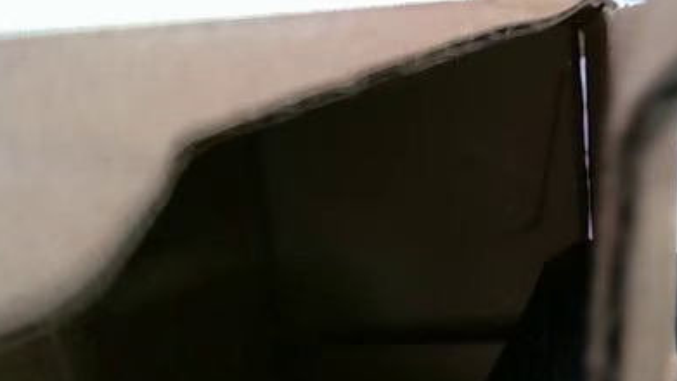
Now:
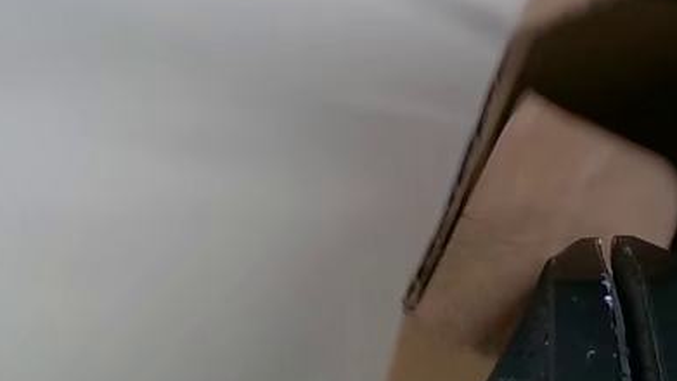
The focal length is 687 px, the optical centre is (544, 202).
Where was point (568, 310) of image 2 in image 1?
on the gripper
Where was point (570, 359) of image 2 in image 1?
on the gripper
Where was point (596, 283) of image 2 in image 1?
on the gripper
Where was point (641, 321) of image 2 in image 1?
on the gripper
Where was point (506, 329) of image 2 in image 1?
on the gripper
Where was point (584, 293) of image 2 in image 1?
on the gripper
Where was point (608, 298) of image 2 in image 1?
on the gripper
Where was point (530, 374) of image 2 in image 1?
on the gripper
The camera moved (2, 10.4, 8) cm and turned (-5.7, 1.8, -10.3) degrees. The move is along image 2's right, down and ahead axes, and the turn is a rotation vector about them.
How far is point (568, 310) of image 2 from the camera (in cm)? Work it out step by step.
In image 1: it moves with the camera, so can't triangulate
Depth ≈ 7.1 cm
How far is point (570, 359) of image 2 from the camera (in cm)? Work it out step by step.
In image 1: it moves with the camera, so can't triangulate
Depth ≈ 6.5 cm
